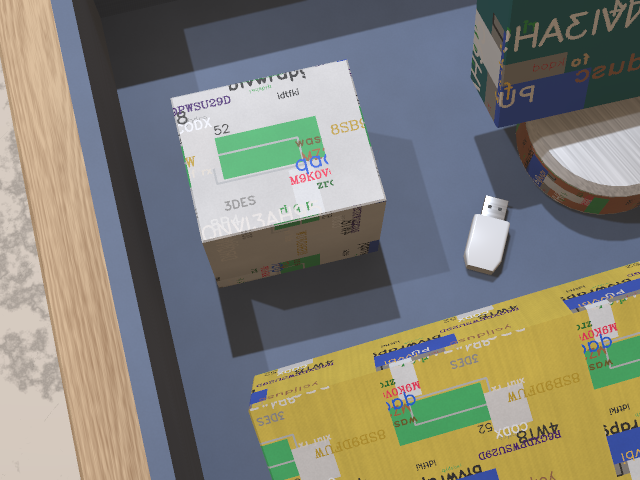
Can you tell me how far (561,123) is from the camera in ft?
1.697

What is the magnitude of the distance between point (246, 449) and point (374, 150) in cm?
16.9

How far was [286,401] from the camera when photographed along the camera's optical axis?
0.406m

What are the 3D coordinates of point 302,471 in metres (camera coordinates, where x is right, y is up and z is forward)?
(-0.007, -0.092, 0.412)

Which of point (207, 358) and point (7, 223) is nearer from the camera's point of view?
point (207, 358)

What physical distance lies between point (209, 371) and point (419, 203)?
0.138m

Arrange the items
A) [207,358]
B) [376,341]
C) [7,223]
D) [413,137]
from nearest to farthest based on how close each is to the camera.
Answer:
1. [376,341]
2. [207,358]
3. [413,137]
4. [7,223]

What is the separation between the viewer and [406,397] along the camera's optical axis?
406mm

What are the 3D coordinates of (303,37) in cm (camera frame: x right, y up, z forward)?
(-0.9, 11.1, 57.1)

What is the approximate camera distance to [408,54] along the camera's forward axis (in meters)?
0.568

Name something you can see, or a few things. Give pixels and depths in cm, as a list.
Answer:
- box [281, 172]: 46.3 cm

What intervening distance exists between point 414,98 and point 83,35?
186mm

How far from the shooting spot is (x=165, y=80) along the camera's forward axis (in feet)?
1.848

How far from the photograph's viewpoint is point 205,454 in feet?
1.652

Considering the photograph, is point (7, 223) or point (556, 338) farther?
point (7, 223)

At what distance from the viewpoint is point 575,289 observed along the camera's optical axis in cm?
42.4

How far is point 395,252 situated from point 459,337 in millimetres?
128

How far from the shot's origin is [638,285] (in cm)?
40.6
